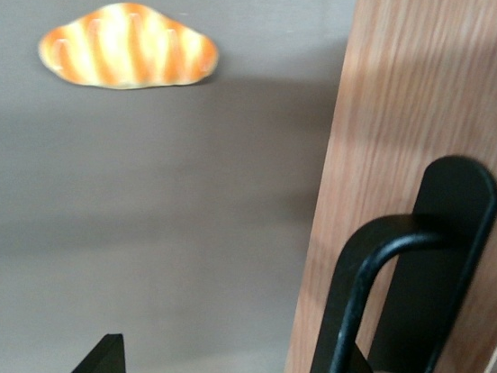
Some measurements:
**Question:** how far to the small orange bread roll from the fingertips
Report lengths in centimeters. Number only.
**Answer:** 22.1

